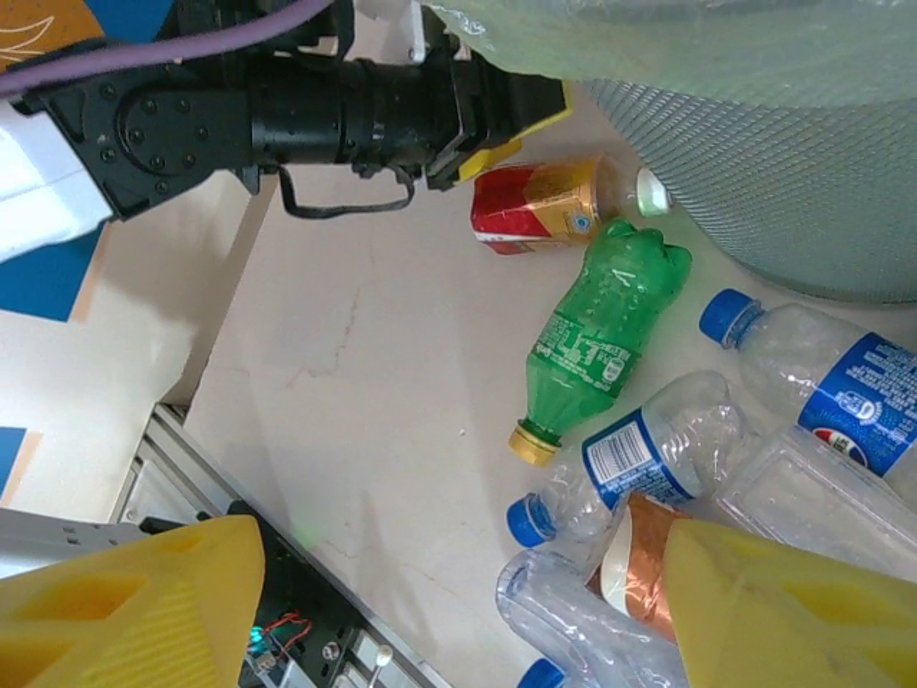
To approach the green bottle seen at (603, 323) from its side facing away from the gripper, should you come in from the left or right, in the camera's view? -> right
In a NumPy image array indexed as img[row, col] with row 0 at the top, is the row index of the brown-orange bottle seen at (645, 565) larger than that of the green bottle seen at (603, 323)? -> yes
